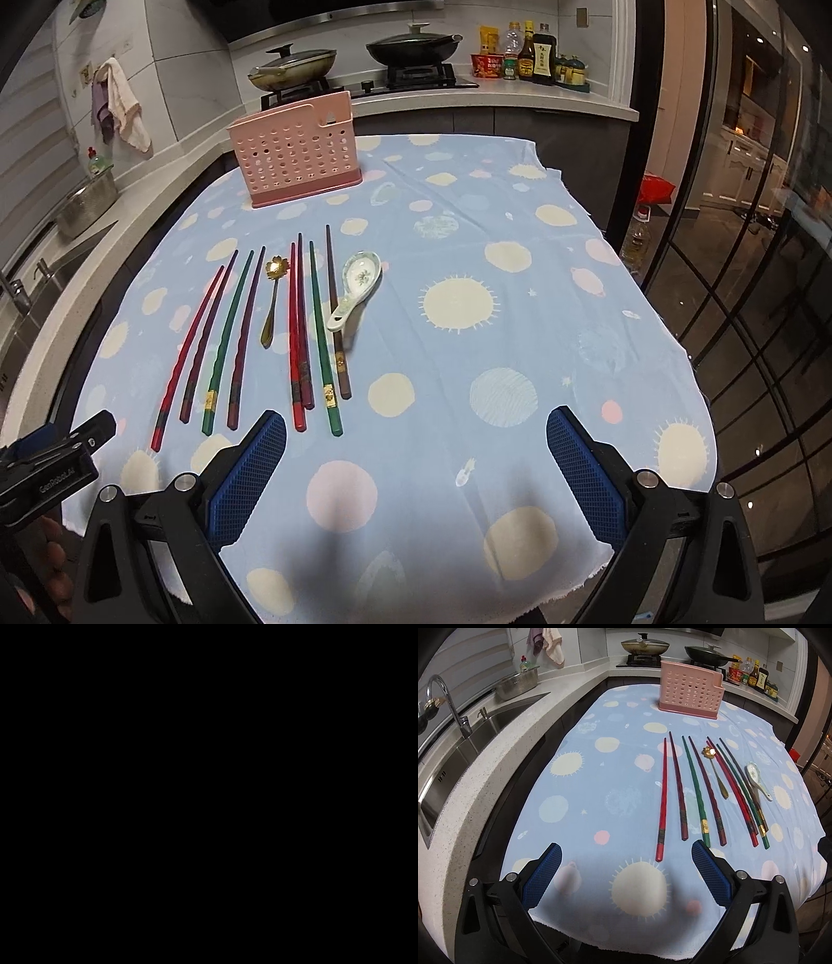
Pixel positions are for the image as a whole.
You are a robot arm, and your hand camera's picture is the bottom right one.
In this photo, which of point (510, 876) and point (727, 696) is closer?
point (510, 876)

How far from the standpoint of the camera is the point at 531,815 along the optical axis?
210 millimetres

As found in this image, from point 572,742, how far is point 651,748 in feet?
0.54

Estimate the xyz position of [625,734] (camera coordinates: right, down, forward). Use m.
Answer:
(0.000, -0.130, 0.318)

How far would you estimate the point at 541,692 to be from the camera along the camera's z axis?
456mm

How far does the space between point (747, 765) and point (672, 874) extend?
0.841 feet

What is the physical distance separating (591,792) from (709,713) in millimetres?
406

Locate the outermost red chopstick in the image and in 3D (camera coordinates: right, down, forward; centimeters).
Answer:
(662, 806), at (5.1, 1.4, 21.1)

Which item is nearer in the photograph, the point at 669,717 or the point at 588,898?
the point at 588,898

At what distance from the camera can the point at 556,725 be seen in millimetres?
362

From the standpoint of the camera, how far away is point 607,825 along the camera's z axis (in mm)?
199

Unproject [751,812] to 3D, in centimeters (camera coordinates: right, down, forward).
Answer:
(20.6, 2.8, 19.9)

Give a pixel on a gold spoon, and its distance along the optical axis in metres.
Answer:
[723,790], 0.221 metres

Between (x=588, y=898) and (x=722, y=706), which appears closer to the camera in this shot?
(x=588, y=898)

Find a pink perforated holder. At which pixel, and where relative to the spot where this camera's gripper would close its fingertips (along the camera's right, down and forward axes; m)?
[690,692], offset (0.172, -0.308, 0.202)

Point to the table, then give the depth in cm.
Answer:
(563, 788), 23.9 cm

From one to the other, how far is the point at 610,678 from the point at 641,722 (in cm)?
57.4

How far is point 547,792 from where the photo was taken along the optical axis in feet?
0.78

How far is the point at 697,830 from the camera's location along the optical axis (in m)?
0.19

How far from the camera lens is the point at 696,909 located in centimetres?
12.9

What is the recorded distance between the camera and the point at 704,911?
125mm
